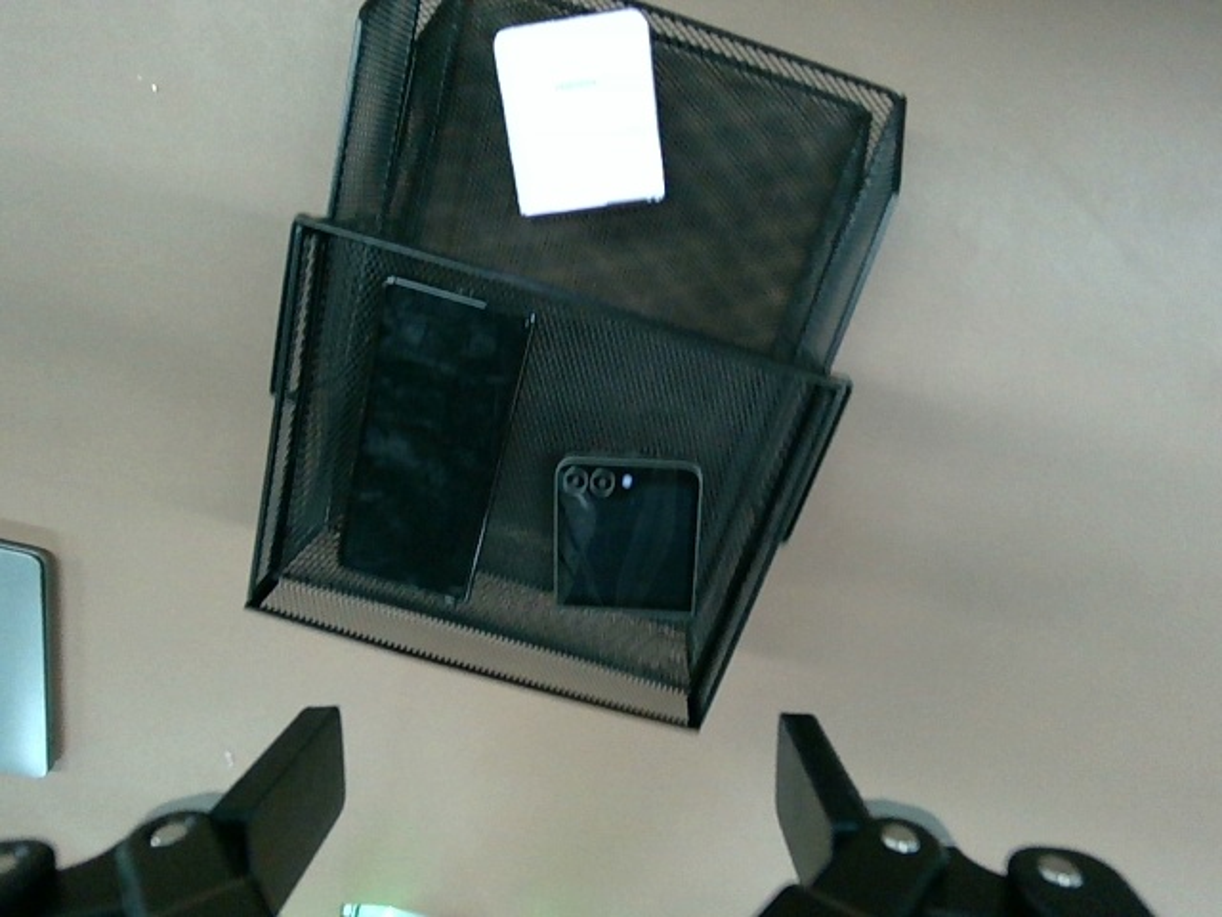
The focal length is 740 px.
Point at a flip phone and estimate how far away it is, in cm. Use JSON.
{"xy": [629, 532], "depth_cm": 36.4}
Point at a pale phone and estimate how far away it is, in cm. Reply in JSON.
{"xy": [577, 111], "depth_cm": 36.1}
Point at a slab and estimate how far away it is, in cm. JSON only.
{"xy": [436, 436], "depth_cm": 35.6}
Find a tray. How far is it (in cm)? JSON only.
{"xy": [634, 656], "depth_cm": 42.0}
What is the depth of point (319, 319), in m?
0.350
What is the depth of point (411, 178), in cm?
42.5
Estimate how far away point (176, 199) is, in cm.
45.5
